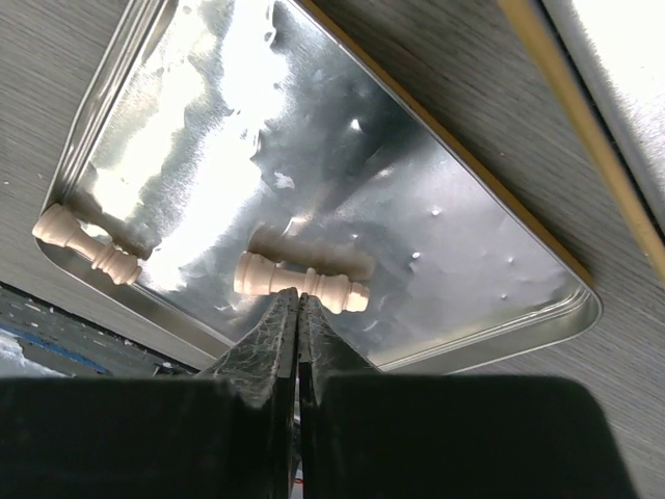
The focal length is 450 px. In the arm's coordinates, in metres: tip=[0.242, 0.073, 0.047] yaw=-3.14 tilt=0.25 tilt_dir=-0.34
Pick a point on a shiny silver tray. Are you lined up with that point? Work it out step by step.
Shiny silver tray: at (243, 130)
Spot straight below the gripper: (320, 227)
Offset right in the image ≈ -0.027 m
Offset up in the image ≈ 0.040 m
Image right, in the arm's axes = (cos(yaw), sin(yaw)) = (cos(-3.14), sin(-3.14)) = (-1.000, -0.002)
Image up, in the arm's axes = (-sin(yaw), cos(yaw)) = (0.002, -1.000)
Move = offset right × image right + offset up × image up = -0.027 × (-1.000, -0.002) + 0.040 × (0.002, -1.000) = (0.027, -0.040) m
Goal = tip + move = (0.242, 0.073) + (0.027, -0.040) = (0.269, 0.033) m
Length of the move = √(0.027² + (-0.040)²) = 0.048 m
Lined up (within 0.02 m)? 0.048 ≥ 0.02, so no
